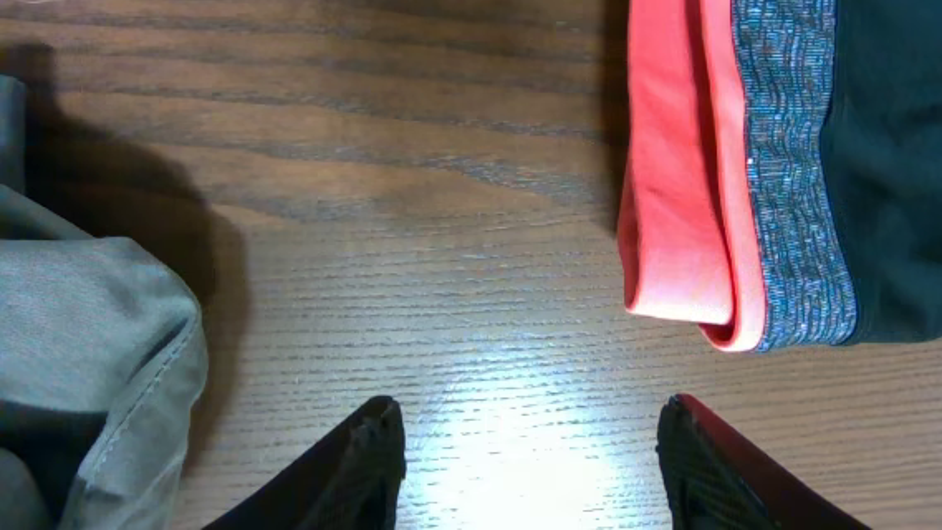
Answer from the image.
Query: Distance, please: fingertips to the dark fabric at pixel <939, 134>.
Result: 18.8 cm.
